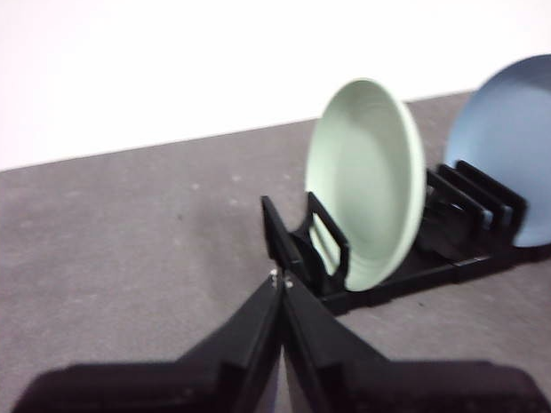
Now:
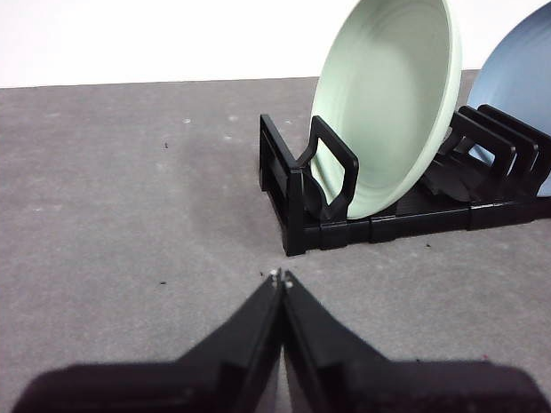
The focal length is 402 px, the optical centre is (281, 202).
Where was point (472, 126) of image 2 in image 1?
[449, 190]
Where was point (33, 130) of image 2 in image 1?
[59, 212]
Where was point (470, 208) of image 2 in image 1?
[455, 265]
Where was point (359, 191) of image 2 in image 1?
[355, 262]
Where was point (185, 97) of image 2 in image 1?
[190, 158]
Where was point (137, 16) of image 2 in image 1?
[139, 88]
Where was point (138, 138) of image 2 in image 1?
[153, 211]
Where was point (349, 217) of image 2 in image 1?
[349, 288]
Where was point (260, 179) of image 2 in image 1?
[267, 248]
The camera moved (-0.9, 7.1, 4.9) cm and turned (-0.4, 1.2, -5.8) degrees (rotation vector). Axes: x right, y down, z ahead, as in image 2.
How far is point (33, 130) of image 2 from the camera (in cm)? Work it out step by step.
Match in image 1: (59, 212)
Lens distortion: small
With the camera's turn undone = (59, 212) rotated by (0.4, -1.2, 5.8) degrees = (48, 186)
Shift in y = 186 - 130 = 56 px
Pixels from centre = 186 - 202 = -16 px
Depth = (focal length * move down - pixels from centre * move ahead) / shift = (402 * 7.1 - (-16) * 4.9) / 56 = (2854.2 - (-78.4)) / 56 = 2932.6 / 56 = 52.4 cm
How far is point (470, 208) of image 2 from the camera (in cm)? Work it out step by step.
Match in image 1: (455, 265)
Lens distortion: small
With the camera's turn undone = (455, 265) rotated by (0.4, -1.2, 5.8) degrees = (438, 278)
Shift in y = 278 - 208 = 70 px
Pixels from centre = 278 - 202 = 76 px
Depth = (focal length * move down - pixels from centre * move ahead) / shift = (402 * 7.1 - 76 * 4.9) / 70 = (2854.2 - 372.4) / 70 = 2481.8 / 70 = 35.5 cm
